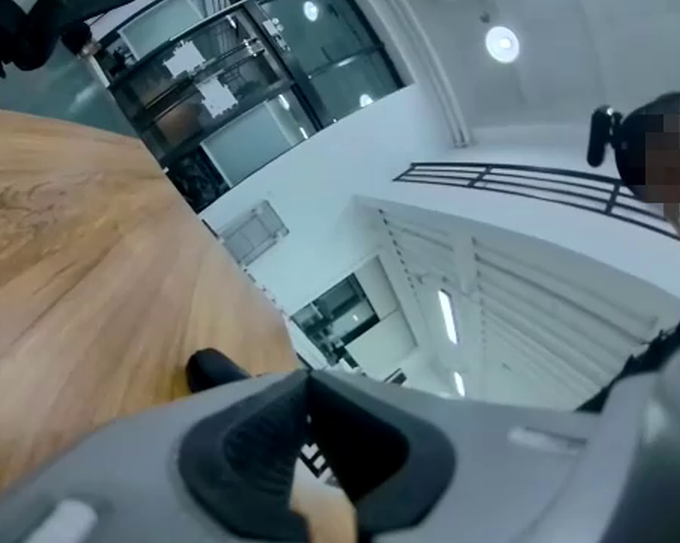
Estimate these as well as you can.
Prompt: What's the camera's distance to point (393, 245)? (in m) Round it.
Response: It's 3.67 m away.

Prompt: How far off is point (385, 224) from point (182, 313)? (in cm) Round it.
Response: Estimated: 337 cm.

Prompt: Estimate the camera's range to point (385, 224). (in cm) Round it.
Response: The camera is 344 cm from point (385, 224).

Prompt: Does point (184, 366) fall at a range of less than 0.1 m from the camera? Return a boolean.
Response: false

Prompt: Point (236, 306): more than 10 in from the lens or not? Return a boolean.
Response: true

